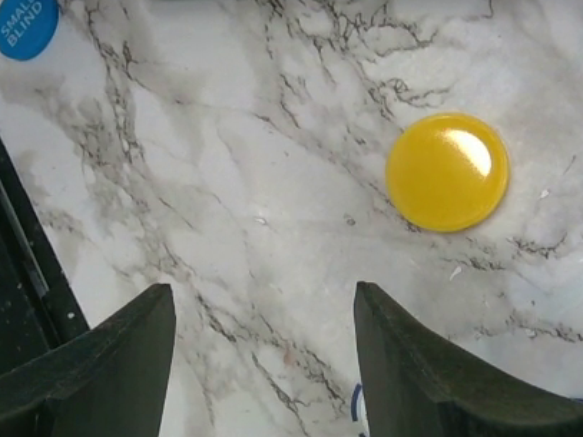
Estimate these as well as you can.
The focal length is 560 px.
farther from camera: point (252, 272) or point (461, 207)?
1. point (461, 207)
2. point (252, 272)
Answer:
2.
What depth does the camera see point (459, 341) at?
1. 334mm
2. 724mm
3. 492mm
4. 227mm
Answer:
4.
Camera distance of point (507, 116)?
1. 540mm
2. 353mm
3. 826mm
4. 231mm
Answer:
4.
Now determine: point (473, 411) or point (351, 201), which is farther from the camera?
1. point (473, 411)
2. point (351, 201)
Answer:
2.
depth of point (523, 317)
1. 68mm
2. 38mm
3. 122mm
4. 219mm
Answer:
4.
Any idea how far point (507, 116) is from point (523, 317)?
1. 81mm
2. 161mm
Answer:
1.
